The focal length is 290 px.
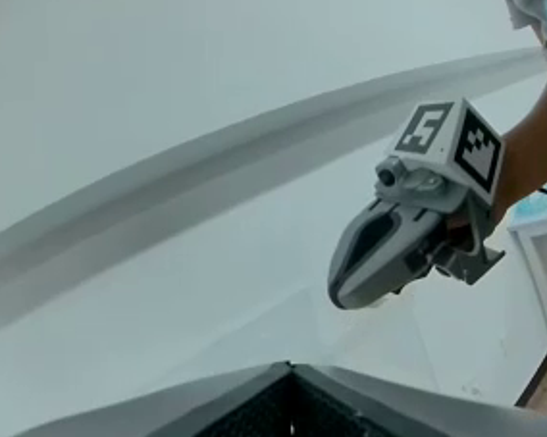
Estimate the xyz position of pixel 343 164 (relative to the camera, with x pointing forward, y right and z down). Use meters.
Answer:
(0.873, 0.217, -0.168)

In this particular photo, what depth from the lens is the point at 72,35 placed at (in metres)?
0.587

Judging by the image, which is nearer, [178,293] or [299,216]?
[178,293]

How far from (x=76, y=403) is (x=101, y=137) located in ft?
2.074

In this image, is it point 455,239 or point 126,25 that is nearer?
point 455,239

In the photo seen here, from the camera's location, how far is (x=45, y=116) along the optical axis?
54.0 centimetres

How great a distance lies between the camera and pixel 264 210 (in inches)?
30.87

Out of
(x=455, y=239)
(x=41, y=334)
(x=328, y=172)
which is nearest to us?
(x=455, y=239)

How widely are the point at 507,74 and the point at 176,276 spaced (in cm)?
194.3

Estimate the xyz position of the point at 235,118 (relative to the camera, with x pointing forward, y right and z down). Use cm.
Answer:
(64.1, -8.7, -22.8)

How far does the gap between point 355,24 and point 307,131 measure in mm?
393

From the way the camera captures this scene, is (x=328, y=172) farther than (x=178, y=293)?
Yes

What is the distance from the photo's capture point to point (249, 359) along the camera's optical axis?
69.0 centimetres

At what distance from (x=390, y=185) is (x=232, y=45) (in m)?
0.630

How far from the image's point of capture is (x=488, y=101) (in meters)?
1.149

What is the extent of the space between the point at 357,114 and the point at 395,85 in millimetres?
189

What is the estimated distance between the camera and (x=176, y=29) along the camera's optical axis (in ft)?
2.116

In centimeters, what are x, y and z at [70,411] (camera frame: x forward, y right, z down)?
(56.2, -50.5, 47.1)

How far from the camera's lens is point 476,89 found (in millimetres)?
1142

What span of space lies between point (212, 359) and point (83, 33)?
2.881ft

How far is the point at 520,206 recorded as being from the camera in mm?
988

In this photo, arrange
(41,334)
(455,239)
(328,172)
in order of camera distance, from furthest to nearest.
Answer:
(328,172) → (41,334) → (455,239)

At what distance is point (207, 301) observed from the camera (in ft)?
2.299
